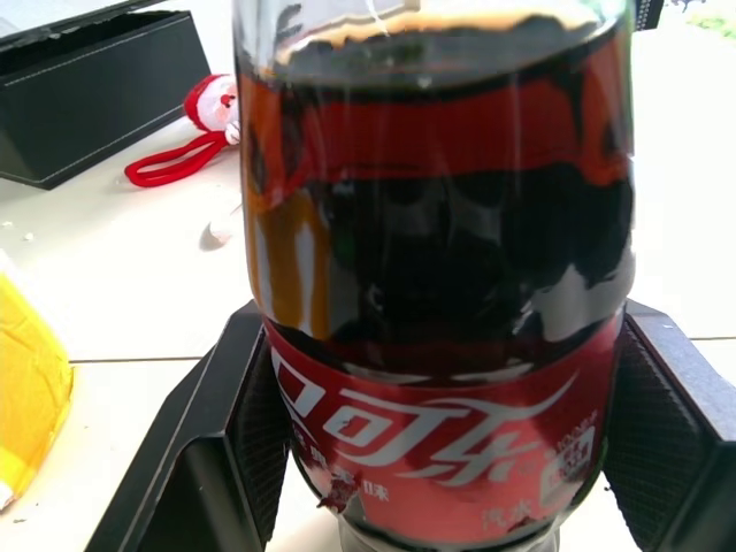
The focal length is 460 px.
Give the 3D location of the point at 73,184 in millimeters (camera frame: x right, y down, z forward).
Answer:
(-236, -73, 363)

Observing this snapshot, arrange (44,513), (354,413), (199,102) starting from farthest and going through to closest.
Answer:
(199,102)
(44,513)
(354,413)

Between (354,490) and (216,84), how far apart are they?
36.8 cm

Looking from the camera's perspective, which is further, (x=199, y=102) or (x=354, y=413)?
(x=199, y=102)

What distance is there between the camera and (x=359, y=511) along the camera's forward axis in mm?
63

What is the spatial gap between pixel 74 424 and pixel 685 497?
0.195 meters

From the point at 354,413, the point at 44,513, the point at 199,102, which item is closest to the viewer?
the point at 354,413

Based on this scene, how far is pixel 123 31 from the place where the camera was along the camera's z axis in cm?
40.6

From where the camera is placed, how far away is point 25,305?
0.154 metres

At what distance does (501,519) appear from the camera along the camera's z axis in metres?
0.060

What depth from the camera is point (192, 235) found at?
266 millimetres

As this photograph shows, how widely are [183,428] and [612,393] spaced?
0.199 feet

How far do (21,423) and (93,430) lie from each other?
2.7 centimetres

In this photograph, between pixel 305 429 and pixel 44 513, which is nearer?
pixel 305 429

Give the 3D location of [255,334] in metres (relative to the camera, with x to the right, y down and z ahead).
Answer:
(-0.017, 0.009, 0.070)

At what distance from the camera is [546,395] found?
5.5 cm

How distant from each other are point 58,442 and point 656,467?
0.627ft

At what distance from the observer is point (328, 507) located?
69 millimetres

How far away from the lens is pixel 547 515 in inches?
2.51

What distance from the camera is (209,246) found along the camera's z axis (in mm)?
252

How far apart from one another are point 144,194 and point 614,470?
0.336m

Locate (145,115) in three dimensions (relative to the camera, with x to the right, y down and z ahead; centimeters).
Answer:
(-20.5, -14.9, 42.1)

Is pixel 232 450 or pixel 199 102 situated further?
pixel 199 102
